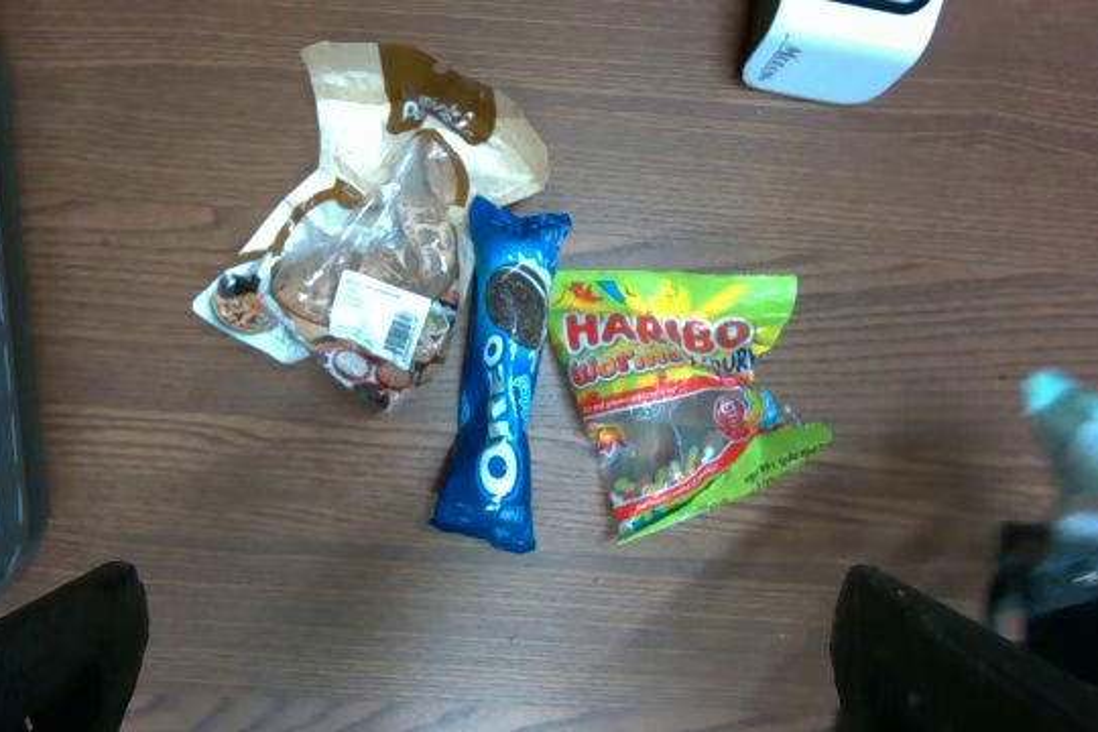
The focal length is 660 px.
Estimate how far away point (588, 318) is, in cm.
39.2
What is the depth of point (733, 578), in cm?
40.3
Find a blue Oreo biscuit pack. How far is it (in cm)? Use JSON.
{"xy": [484, 507], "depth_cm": 35.7}
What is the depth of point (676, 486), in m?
0.39
